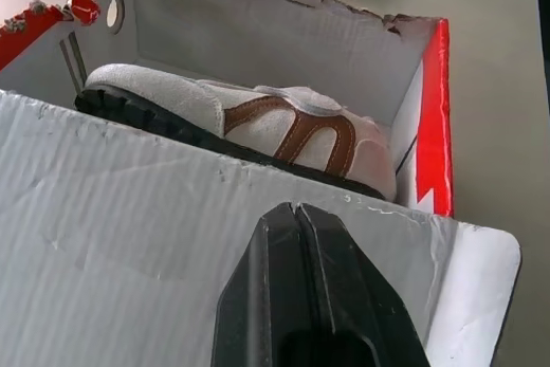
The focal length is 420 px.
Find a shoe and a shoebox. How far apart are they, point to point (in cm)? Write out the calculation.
Shoe: at (296, 130), depth ≈ 17.3 cm
Shoebox: at (139, 8), depth ≈ 24.5 cm
Offset across the image ≈ 12.1 cm
Depth offset = 24.5 - 17.3 = 7.2 cm
Total distance = √(offset across the image² + depth offset²) = √(12.1² + 7.2²) = 14.1 cm
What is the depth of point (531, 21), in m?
0.366
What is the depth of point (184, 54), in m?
0.260
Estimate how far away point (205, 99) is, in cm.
16.8
